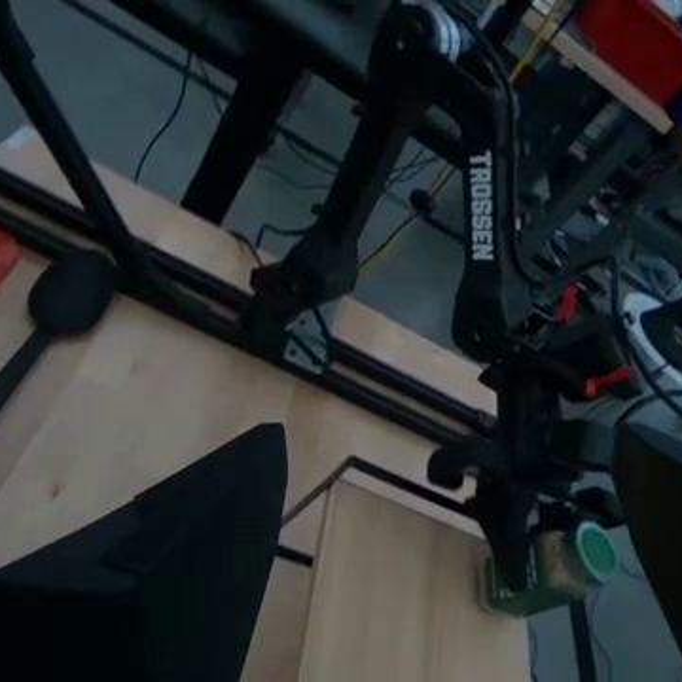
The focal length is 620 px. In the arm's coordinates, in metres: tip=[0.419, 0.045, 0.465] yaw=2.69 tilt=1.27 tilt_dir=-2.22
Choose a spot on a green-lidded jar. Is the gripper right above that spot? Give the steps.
Green-lidded jar: pixel (573, 557)
Going straight down, the gripper lands: below the picture
Offset right in the picture: about 0.263 m
Offset up in the picture: about 0.156 m
Picture right, in the arm's axes = (cos(yaw), sin(yaw)) = (cos(2.69), sin(2.69)) = (-0.900, 0.436)
Picture up, in the arm's axes = (-sin(yaw), cos(yaw)) = (-0.436, -0.900)
Move = offset right * picture right + offset up * picture up = 0.263 * (-0.900, 0.436) + 0.156 * (-0.436, -0.900) = (-0.305, -0.026) m
Target = tip + move = (0.419, 0.045) + (-0.305, -0.026) = (0.114, 0.019) m
Distance to move = sqrt((-0.305)^2 + (-0.026)^2) = 0.306 m
Lined up (within 0.02 m)? 0.306 >= 0.02, so no
